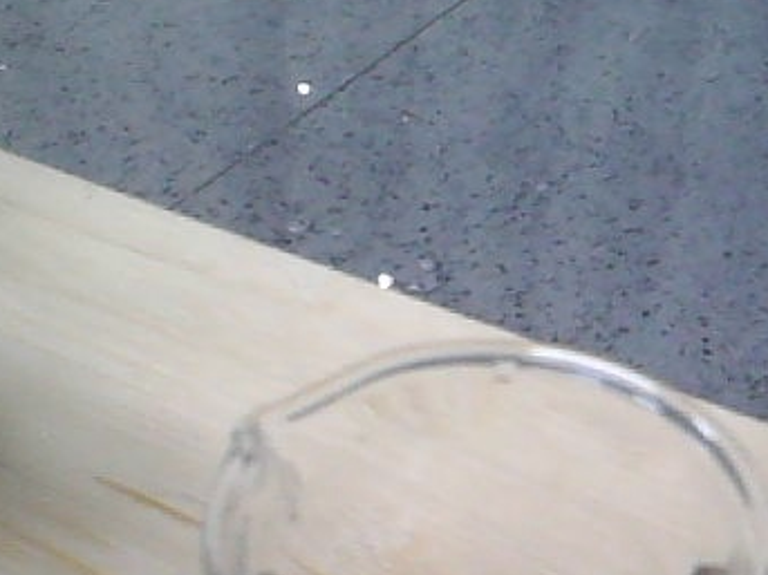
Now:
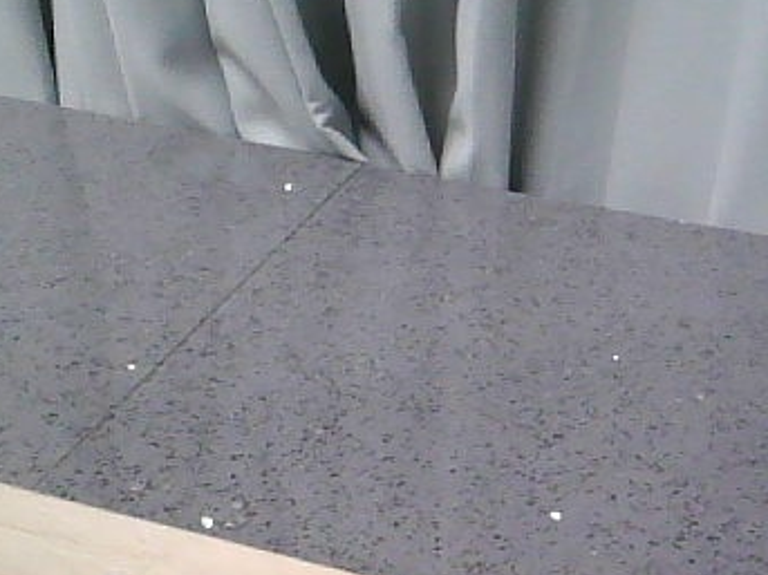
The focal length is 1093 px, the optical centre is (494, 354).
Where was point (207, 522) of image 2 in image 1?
[384, 281]
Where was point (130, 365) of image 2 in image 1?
[303, 87]
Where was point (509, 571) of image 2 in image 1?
out of view
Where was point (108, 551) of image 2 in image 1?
[247, 290]
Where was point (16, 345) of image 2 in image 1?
[166, 52]
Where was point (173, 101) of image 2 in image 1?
out of view
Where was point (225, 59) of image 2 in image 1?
out of view
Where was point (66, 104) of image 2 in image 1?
out of view
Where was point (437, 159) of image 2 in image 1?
out of view
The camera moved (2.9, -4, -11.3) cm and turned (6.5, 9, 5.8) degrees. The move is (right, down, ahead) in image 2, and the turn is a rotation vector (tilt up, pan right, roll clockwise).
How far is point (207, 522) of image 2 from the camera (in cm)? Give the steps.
In image 1: (384, 281)
Lens distortion: small
Corrected for the turn = (384, 281) rotated by (-6.5, -9, -5.8) degrees = (206, 426)
Parallax in y = 426 − 522 = -96 px
Pixels from centre = 426 − 354 = 72 px
Depth = (focal length × move down − pixels from centre × move ahead) / parallax = (1093 × (-4) − 72 × (-11.3)) / (-96) = (-4372 − (-813.6)) / (-96) = -3558.4 / (-96) = 37.1 cm
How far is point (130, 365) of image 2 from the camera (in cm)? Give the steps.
In image 1: (303, 87)
Lens distortion: small
Corrected for the turn = (303, 87) rotated by (-6.5, -9, -5.8) degrees = (105, 237)
Parallax in y = 237 − 365 = -128 px
Pixels from centre = 237 − 354 = -117 px
Depth = (focal length × move down − pixels from centre × move ahead) / parallax = (1093 × (-4) − (-117) × (-11.3)) / (-128) = (-4372 − 1322.1) / (-128) = -5694.1 / (-128) = 44.5 cm
